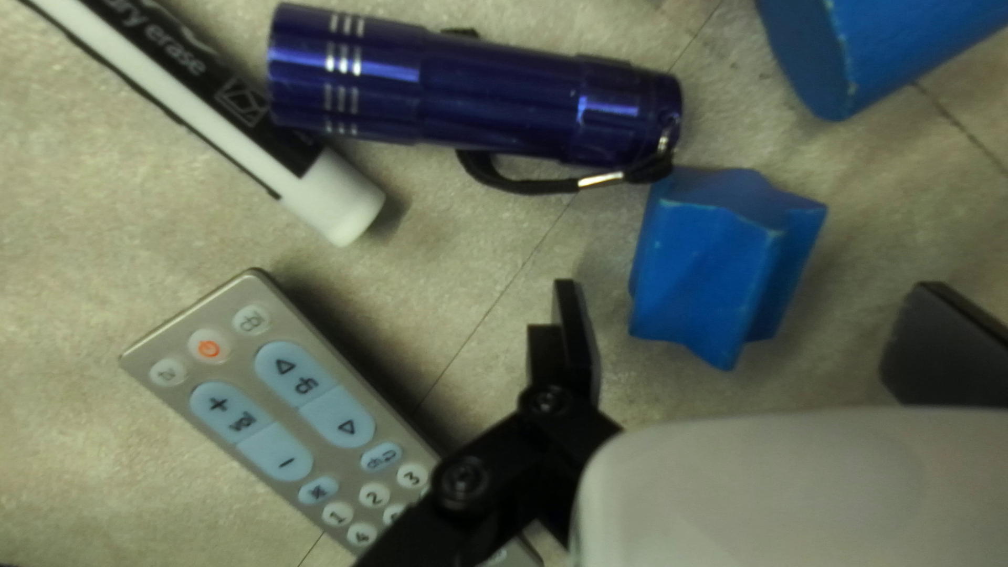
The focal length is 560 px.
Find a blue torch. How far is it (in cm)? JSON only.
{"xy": [504, 100], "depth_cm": 11.7}
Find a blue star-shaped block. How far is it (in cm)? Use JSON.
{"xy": [709, 263], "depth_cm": 13.2}
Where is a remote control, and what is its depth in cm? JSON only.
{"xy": [300, 389], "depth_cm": 15.4}
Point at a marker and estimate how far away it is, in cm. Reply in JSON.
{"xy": [216, 100], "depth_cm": 11.7}
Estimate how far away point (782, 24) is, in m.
0.128
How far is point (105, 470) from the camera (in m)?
0.191
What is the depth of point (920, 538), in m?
0.064
